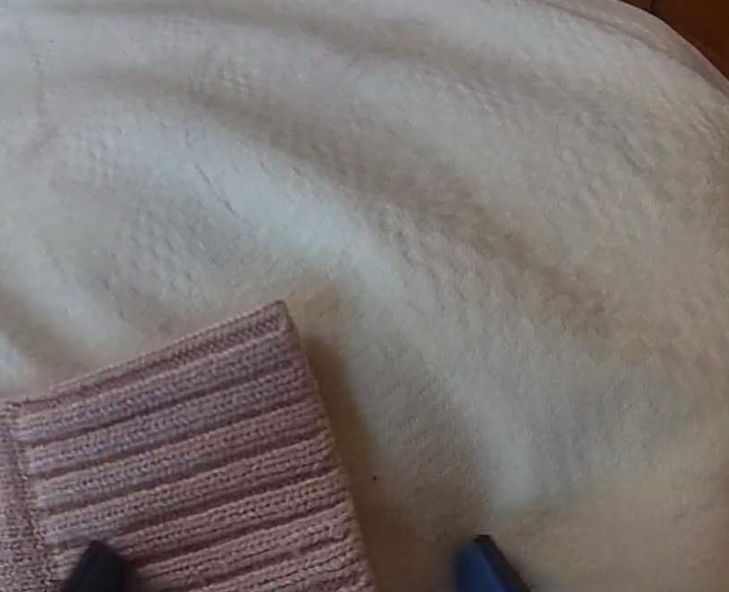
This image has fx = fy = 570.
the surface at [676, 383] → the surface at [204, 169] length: 12.9 centimeters.
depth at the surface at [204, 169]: 14.8 centimeters.
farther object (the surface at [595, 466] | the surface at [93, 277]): The surface at [93, 277].
